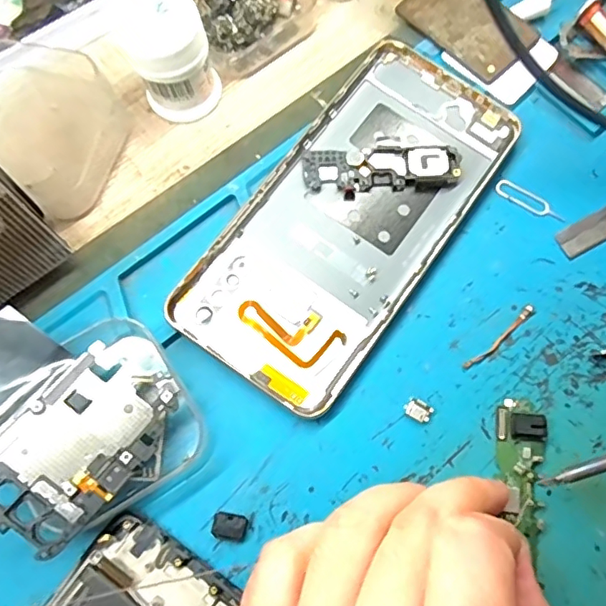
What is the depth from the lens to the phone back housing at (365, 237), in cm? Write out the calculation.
Edges: (443, 68), (232, 370)
True size across the view ≈ 15.5 cm
Size in the image = √((443 − 232)² + (370 − 68)²) = 368 px
Focal length ≈ 540 px
Distance from the camera = focal length × true size / size in the image = 540 × 15.5 / 368 = 22.7 cm
